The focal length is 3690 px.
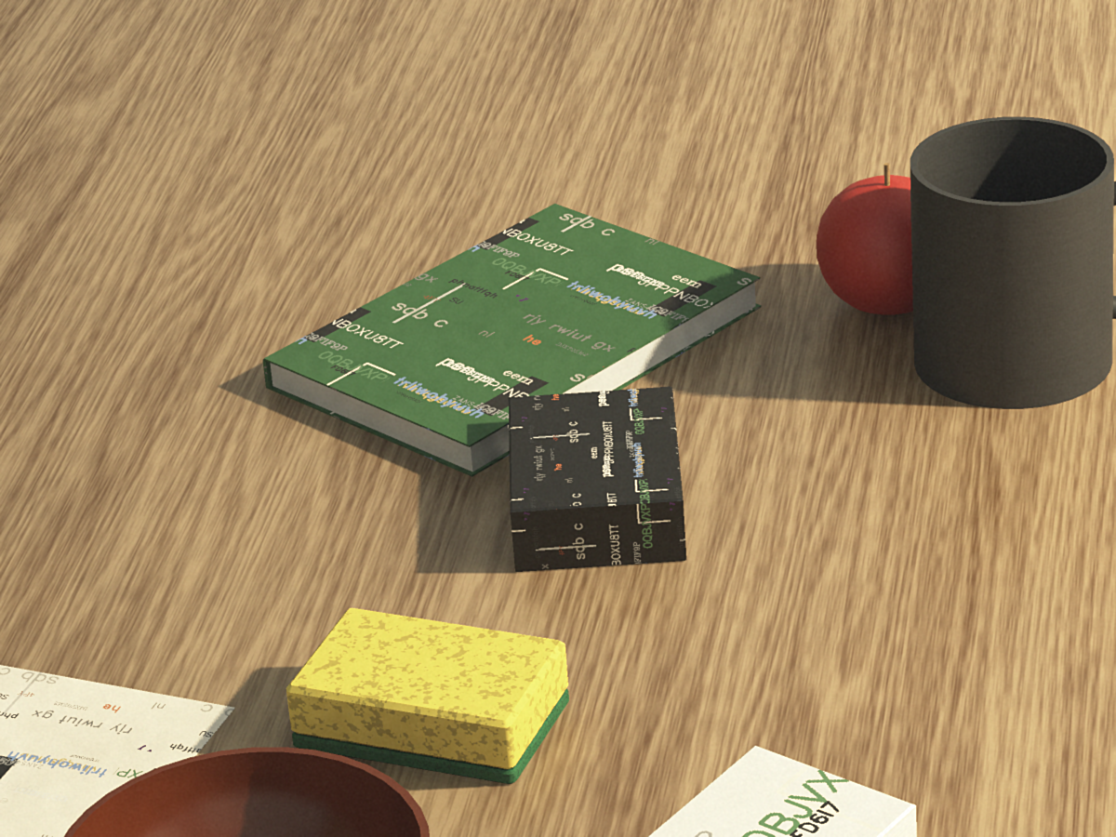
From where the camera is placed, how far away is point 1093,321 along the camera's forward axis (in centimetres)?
155.7

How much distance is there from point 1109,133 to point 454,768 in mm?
594

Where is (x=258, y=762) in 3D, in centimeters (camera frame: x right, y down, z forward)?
(-10.6, 12.1, 129.7)

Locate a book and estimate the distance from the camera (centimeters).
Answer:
(510, 334), 161.9 centimeters

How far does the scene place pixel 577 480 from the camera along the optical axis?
147.9 centimetres

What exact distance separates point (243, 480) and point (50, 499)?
0.081 meters

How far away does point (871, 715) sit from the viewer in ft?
4.503

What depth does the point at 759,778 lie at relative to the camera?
3.982 feet

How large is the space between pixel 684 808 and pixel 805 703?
18.9 cm

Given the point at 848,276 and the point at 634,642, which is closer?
the point at 634,642

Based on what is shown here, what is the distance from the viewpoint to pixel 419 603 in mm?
1461

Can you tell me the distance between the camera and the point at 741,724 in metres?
1.373

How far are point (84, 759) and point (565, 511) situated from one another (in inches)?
8.57

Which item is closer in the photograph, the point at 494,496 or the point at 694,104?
the point at 494,496

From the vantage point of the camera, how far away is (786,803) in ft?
3.940

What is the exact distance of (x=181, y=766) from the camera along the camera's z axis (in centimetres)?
129.2

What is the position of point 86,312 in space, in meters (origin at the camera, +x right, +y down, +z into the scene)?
(-0.217, -0.049, 1.698)

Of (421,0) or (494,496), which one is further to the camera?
(421,0)
